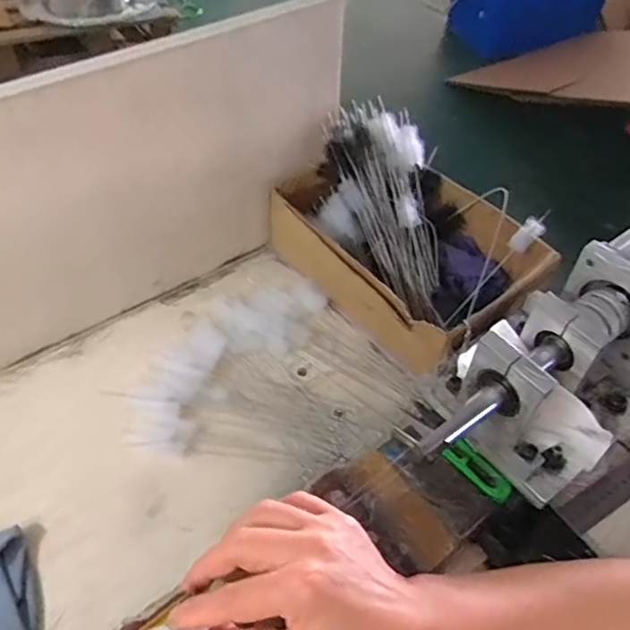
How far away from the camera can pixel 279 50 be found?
58.1cm

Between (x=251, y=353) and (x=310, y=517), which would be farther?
(x=251, y=353)

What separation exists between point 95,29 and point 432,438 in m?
2.61

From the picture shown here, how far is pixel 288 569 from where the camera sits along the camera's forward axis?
305 millimetres

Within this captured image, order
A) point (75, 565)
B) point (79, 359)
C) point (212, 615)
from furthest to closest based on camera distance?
point (79, 359) > point (75, 565) > point (212, 615)

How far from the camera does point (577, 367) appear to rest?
47.1 cm

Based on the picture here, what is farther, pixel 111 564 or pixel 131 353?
pixel 131 353

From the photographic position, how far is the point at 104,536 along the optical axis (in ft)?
1.67

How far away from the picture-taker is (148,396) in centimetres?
57.5

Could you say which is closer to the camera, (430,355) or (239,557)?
(239,557)

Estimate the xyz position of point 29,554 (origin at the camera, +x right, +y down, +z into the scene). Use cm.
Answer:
(-23.8, 19.9, 49.7)

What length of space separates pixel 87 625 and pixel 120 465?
13.1cm

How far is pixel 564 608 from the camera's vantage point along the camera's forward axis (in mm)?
334

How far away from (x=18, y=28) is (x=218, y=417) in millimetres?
2514

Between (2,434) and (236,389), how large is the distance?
225 millimetres

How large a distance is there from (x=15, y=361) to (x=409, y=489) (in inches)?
16.94

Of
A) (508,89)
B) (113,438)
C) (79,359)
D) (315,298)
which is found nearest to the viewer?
(113,438)

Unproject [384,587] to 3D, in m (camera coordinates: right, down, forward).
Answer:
(0.037, 0.147, 0.322)

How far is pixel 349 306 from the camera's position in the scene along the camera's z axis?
665 millimetres

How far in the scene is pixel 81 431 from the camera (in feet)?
1.83

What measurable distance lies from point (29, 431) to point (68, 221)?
207 mm

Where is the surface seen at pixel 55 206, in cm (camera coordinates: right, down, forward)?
(-24.9, -10.4, 57.3)

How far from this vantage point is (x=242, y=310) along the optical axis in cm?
65.0
